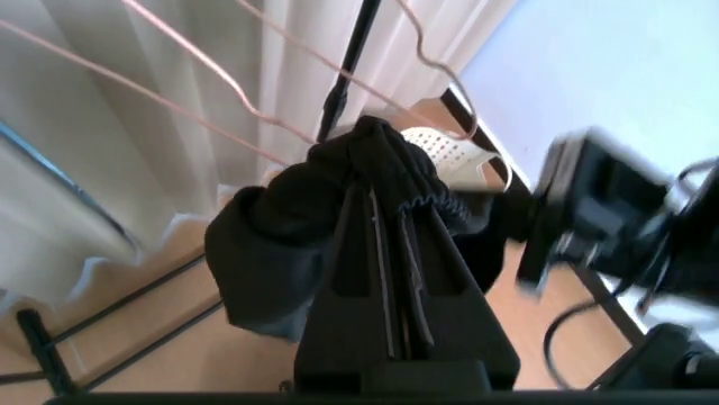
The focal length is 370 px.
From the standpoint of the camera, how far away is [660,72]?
104.3cm

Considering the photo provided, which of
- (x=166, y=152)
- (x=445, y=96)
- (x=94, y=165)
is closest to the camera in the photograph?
(x=94, y=165)

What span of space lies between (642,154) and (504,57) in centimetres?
57.7

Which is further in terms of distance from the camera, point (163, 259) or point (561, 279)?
point (561, 279)

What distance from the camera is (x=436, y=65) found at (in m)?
1.423

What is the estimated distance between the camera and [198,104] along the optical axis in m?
0.816

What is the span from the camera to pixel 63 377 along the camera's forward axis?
1004mm

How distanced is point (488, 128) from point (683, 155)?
2.258ft

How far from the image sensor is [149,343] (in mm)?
1094

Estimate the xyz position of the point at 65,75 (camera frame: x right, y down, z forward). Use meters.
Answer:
(-0.421, -0.182, 0.528)

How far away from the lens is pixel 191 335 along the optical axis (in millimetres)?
1133

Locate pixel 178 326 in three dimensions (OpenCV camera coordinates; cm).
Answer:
(-55.1, 38.6, 112.8)

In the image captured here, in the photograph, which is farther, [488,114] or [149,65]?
[488,114]

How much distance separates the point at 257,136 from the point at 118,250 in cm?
49.8

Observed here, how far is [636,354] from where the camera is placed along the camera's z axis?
0.475m

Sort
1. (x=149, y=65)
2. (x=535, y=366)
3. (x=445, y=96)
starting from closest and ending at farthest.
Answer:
(x=149, y=65) → (x=535, y=366) → (x=445, y=96)

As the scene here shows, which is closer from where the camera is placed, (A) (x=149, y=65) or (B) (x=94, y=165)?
(A) (x=149, y=65)

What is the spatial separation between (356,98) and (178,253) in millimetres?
781

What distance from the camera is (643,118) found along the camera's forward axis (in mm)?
1130

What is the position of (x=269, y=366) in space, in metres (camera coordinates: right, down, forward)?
(-0.277, 0.519, 1.156)

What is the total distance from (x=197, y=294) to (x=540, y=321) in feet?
4.242

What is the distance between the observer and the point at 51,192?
2.153 ft

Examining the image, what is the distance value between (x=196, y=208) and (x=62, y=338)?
0.512m
